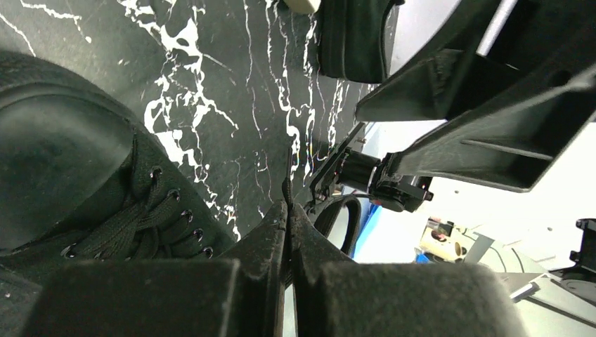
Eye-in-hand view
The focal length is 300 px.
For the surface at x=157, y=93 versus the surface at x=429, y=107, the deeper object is the surface at x=429, y=107.
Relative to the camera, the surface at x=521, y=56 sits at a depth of 0.17 metres.
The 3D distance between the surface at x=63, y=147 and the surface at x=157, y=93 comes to 0.08 metres.
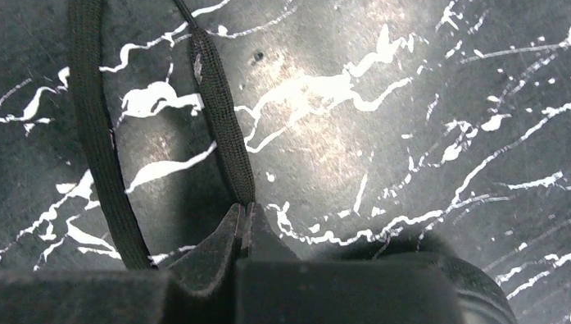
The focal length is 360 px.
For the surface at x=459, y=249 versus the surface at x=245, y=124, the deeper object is the surface at x=459, y=249.
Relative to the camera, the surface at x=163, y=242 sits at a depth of 0.15 metres.
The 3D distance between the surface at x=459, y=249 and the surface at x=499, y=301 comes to 0.03 metres.
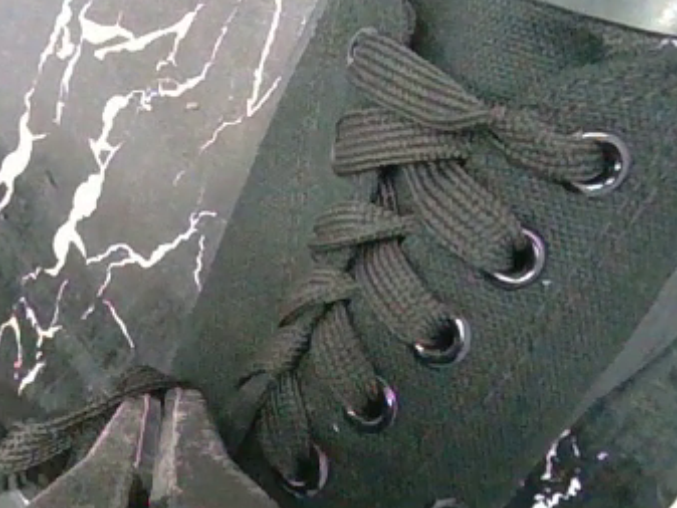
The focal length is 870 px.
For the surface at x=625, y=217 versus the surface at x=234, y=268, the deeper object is the surface at x=234, y=268.
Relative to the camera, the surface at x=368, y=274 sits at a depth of 0.14 metres.
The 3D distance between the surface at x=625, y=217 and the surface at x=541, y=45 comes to 0.03 metres.
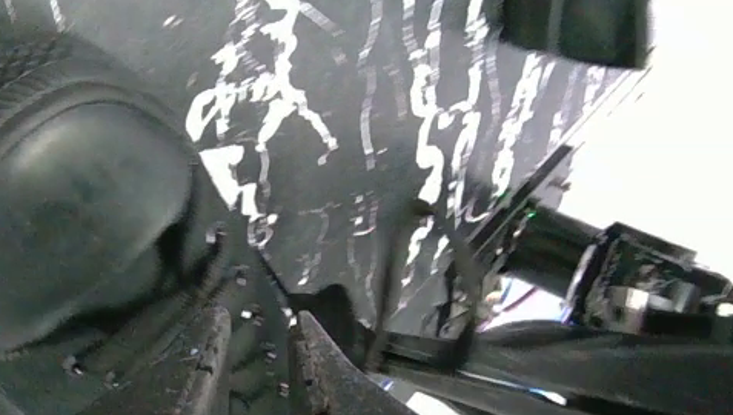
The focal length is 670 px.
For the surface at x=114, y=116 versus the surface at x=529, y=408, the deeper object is the surface at x=529, y=408.
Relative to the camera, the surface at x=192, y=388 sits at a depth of 0.09 metres.
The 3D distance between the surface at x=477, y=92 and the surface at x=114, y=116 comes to 0.29 metres.
